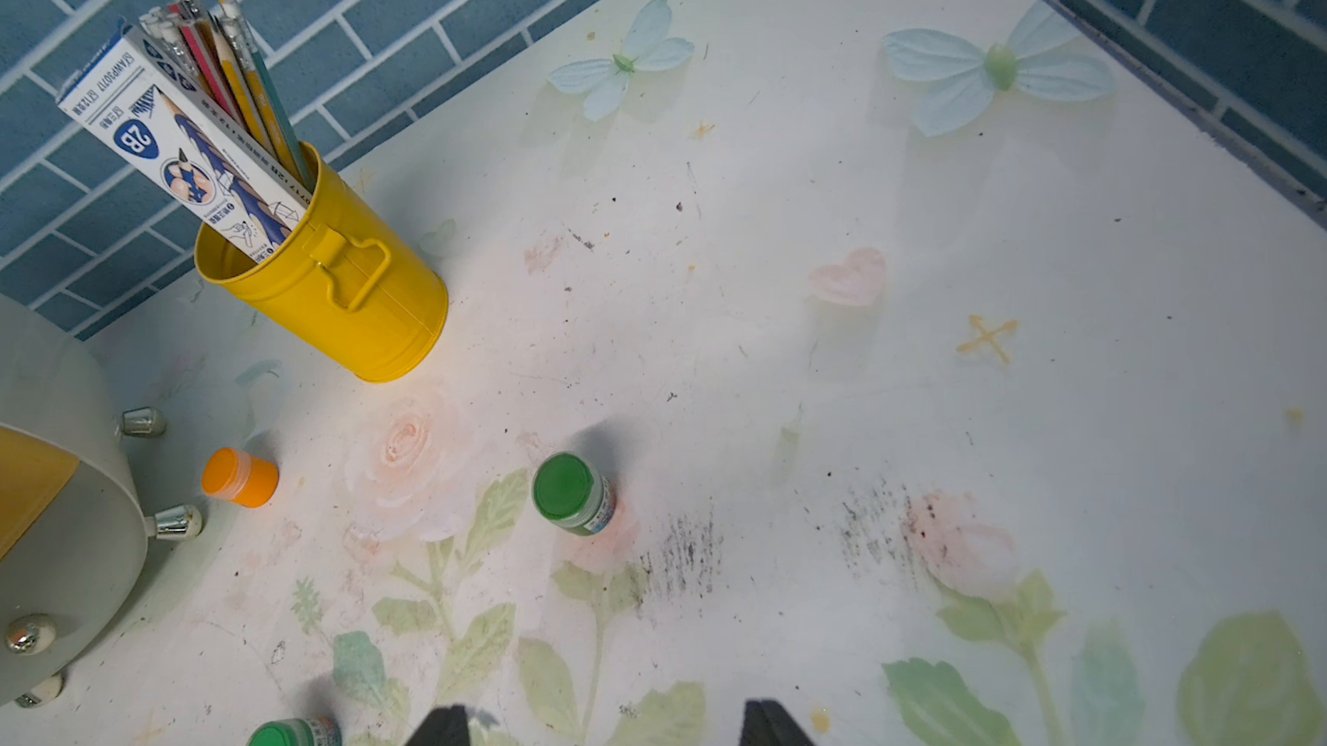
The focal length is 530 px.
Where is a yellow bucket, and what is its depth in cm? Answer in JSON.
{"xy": [346, 286], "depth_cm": 31.0}
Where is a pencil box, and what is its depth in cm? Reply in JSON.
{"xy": [133, 98], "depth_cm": 24.4}
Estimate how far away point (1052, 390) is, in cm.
22.6
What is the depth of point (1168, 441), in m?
0.20
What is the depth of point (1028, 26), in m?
0.29
